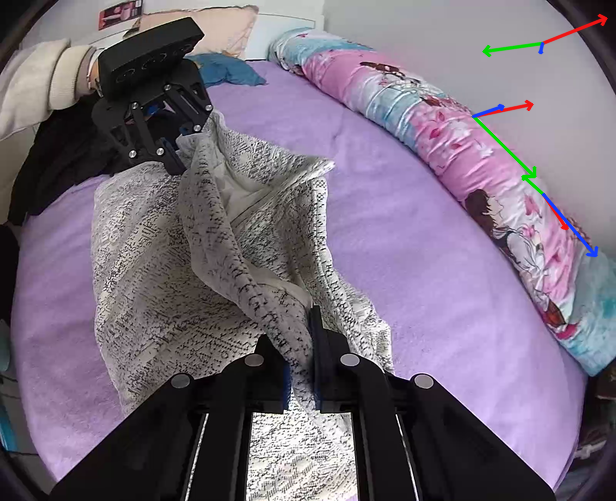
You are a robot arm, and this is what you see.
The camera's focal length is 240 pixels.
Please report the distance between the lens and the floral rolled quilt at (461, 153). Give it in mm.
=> 473 mm
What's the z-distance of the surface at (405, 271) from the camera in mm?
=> 357 mm
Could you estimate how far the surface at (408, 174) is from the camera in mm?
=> 548 mm
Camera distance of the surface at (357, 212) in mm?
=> 415 mm
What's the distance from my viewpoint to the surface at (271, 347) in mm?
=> 90 mm
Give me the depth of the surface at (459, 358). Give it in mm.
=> 285 mm
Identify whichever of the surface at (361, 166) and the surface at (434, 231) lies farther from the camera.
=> the surface at (361, 166)
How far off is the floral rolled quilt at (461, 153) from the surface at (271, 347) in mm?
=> 647 mm
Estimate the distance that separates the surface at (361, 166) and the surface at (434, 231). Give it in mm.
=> 221 mm
